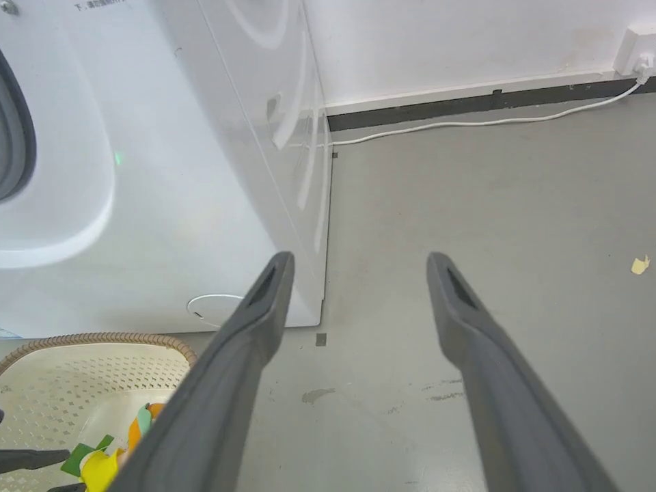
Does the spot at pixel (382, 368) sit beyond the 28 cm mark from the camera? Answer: Yes
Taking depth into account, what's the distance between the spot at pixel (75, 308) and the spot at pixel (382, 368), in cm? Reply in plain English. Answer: The direct distance between the spot at pixel (75, 308) and the spot at pixel (382, 368) works out to 44.1 cm.
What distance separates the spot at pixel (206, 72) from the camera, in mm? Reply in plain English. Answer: In this image, the depth of the spot at pixel (206, 72) is roughly 229 mm.
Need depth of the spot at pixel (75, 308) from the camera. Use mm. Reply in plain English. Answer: In camera coordinates, the spot at pixel (75, 308) has a depth of 485 mm.
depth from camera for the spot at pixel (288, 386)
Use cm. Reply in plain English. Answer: The spot at pixel (288, 386) lies at roughly 48.9 cm from the camera.
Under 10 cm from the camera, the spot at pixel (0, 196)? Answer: No
